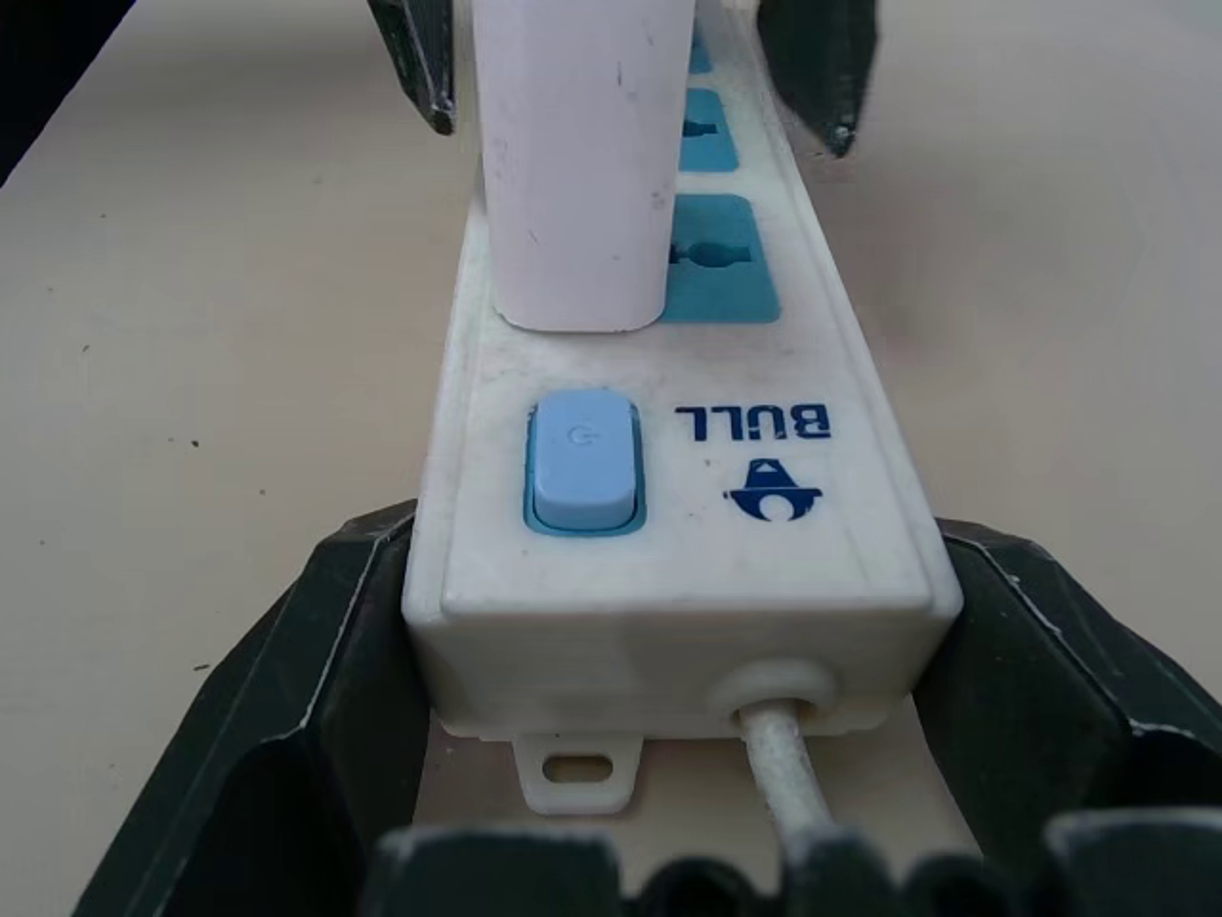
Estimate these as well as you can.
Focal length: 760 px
Operator: Do you know how wide the blue switch at column 583, row 459 is (cm)? No need to be exact.
Robot: 1 cm.
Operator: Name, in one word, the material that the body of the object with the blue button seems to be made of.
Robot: Plastic
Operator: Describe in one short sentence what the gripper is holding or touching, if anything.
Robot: The gripper is holding a white power strip between its dark jaws.
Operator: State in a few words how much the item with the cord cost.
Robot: Can't tell from the photo.
